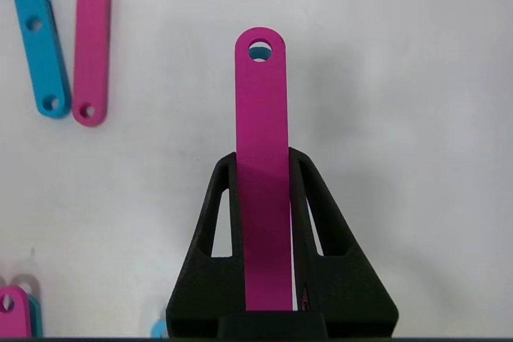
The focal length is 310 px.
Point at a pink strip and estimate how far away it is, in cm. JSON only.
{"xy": [262, 142], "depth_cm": 11.8}
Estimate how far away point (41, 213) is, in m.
0.181
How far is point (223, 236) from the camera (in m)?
0.173
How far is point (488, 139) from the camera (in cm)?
16.9
